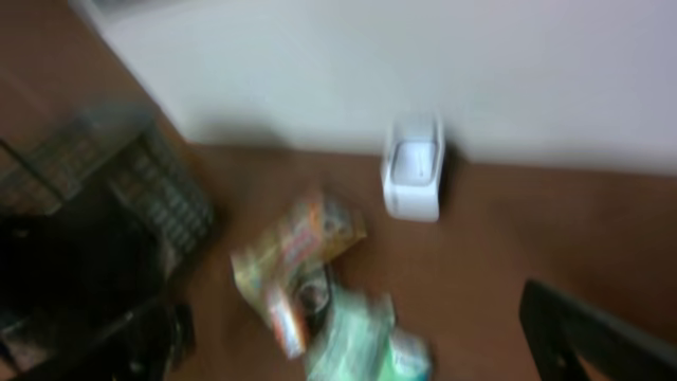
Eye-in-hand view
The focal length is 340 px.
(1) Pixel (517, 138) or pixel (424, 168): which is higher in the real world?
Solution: Pixel (424, 168)
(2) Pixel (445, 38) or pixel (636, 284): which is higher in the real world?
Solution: Pixel (445, 38)
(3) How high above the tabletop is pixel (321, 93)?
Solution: ~12.1 centimeters
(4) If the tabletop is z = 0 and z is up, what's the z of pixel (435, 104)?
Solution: ~8.7 centimeters
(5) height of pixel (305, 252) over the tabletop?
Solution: ~4.3 centimeters
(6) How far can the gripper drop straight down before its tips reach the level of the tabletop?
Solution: ~36.6 centimeters
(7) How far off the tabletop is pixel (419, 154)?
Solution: ~6.3 centimeters
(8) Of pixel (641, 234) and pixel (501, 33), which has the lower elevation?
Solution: Pixel (641, 234)
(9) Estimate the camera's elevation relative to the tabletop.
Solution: ~45.3 centimeters
